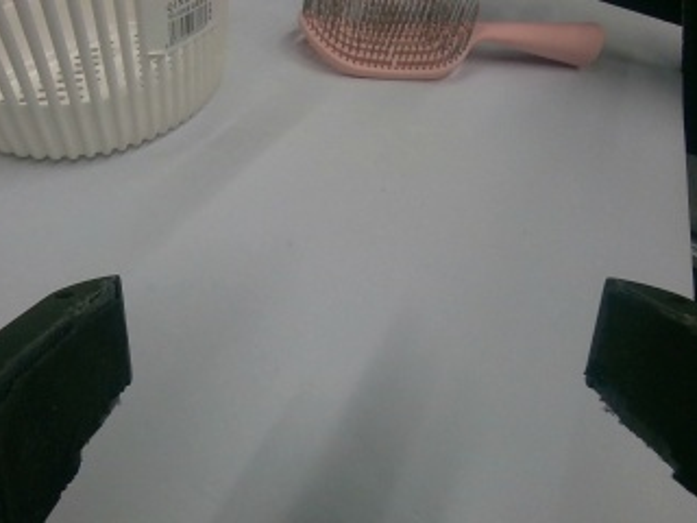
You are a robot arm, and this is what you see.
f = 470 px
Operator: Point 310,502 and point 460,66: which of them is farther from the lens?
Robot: point 460,66
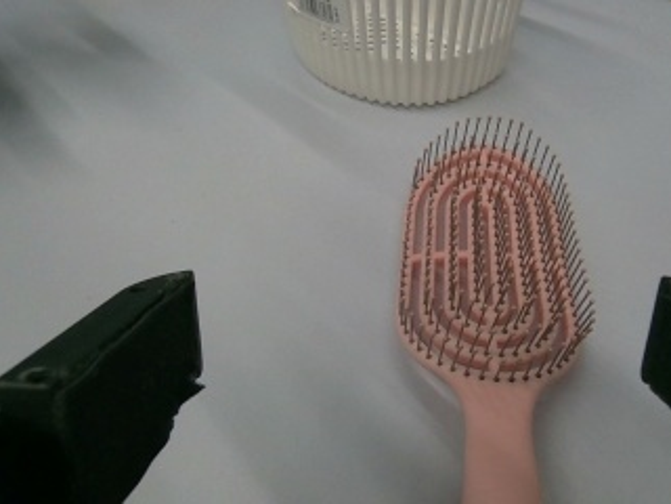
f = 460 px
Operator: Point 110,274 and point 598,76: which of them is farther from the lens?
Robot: point 598,76
